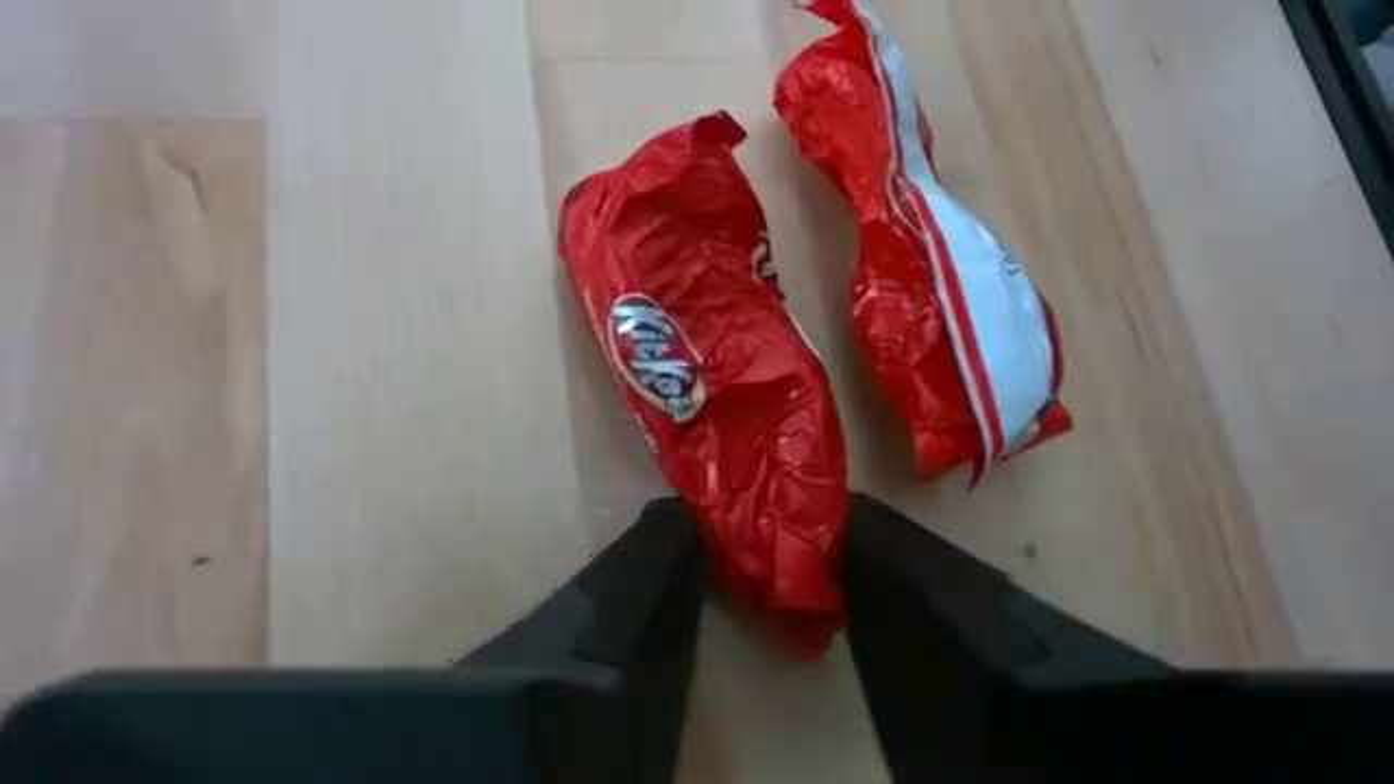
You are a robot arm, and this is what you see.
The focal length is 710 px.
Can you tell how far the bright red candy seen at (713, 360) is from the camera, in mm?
About 95 mm.
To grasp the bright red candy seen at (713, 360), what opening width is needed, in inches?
About 1.0 in.
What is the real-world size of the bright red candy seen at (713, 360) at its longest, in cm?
About 7.5 cm.
